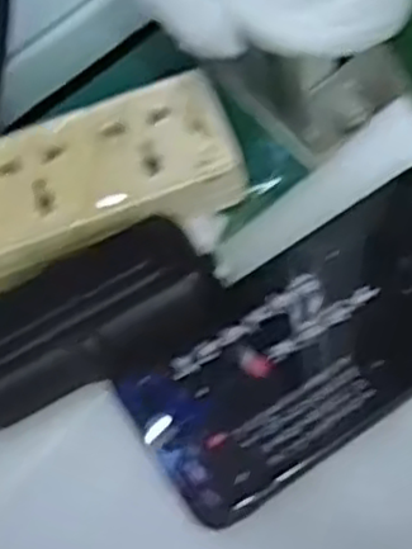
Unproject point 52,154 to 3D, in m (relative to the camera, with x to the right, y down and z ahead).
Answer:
(-0.061, -0.048, 0.363)

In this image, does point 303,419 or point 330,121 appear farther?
point 330,121

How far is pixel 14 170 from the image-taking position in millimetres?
362

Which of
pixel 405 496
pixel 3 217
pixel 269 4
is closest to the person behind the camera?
pixel 269 4

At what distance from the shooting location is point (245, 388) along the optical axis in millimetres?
323

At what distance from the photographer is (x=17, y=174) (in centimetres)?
36.1

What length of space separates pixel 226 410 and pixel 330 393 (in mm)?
39

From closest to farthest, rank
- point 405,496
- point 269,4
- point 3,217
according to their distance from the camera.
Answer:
point 269,4, point 405,496, point 3,217

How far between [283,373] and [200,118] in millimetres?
111

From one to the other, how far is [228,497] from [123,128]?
0.154 meters

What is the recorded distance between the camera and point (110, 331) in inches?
12.79

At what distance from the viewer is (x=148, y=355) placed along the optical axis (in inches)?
12.99

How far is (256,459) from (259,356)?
3.9 cm

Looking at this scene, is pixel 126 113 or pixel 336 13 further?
pixel 126 113

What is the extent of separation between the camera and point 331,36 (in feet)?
0.937

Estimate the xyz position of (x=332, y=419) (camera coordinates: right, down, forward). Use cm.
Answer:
(4.7, 5.3, 31.4)

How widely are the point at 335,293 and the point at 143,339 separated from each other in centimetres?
7.4

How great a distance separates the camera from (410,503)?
1.028 ft

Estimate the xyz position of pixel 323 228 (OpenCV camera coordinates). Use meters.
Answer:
(0.047, -0.018, 0.344)

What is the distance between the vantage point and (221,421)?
321mm

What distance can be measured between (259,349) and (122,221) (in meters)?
0.076

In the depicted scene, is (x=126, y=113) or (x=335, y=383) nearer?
(x=335, y=383)

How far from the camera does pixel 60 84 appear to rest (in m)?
0.406
